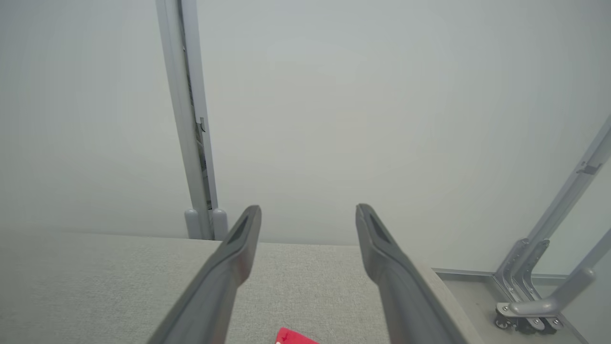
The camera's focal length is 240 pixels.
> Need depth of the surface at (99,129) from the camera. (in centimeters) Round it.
Close to 47 cm.
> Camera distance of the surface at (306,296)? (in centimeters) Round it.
Depth: 32 cm.
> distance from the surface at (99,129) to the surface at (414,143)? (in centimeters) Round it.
Just about 64 cm.
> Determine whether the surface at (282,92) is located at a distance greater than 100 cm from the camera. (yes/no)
No.
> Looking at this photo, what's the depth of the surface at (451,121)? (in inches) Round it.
About 18 in from the camera.
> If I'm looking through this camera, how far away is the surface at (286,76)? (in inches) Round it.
17 in, roughly.
